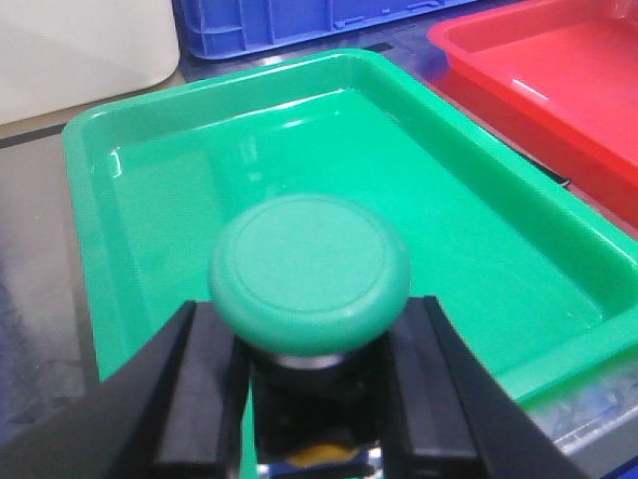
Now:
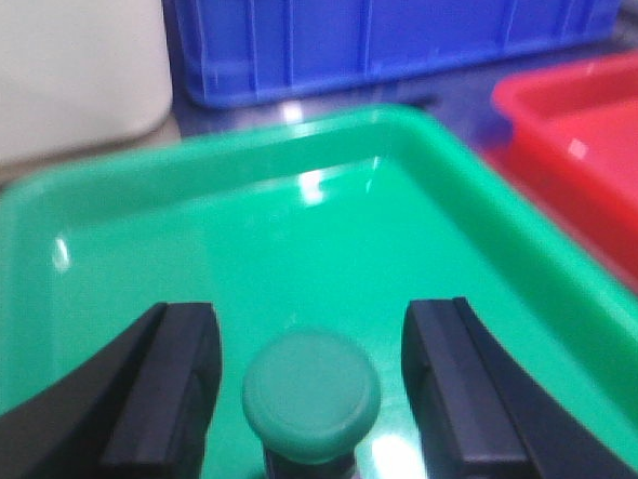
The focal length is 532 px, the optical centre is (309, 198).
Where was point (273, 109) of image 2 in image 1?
[259, 62]
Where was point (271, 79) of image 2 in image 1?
[257, 38]
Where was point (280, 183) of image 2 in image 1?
[270, 110]
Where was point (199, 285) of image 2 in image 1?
[217, 177]
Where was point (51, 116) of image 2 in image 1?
[90, 71]
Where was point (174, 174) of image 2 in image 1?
[190, 106]
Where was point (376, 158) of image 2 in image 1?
[341, 89]
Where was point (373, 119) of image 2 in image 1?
[337, 58]
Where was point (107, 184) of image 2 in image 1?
[141, 114]
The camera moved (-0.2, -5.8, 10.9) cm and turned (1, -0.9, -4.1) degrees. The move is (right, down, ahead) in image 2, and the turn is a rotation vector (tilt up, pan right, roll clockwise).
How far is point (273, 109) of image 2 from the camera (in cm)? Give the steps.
Match in image 1: (259, 62)
Lens distortion: small
Without the rotation = (259, 62) rotated by (-1, 0.9, 4.1) degrees = (277, 69)
Disparity in y = 69 - 109 = -40 px
Pixels from centre = 69 - 198 = -129 px
Depth = (focal length × move down - pixels from centre × move ahead) / disparity = (532 × (-5.8) - (-129) × 10.9) / (-40) = (-3085.6 - (-1406.1)) / (-40) = -1679.5 / (-40) = 42.0 cm
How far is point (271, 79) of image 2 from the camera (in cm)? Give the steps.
Match in image 1: (257, 38)
Lens distortion: small
Without the rotation = (257, 38) rotated by (-1, 0.9, 4.1) degrees = (277, 45)
Disparity in y = 45 - 79 = -34 px
Pixels from centre = 45 - 198 = -153 px
Depth = (focal length × move down - pixels from centre × move ahead) / disparity = (532 × (-5.8) - (-153) × 10.9) / (-34) = (-3085.6 - (-1667.7)) / (-34) = -1417.9 / (-34) = 41.7 cm
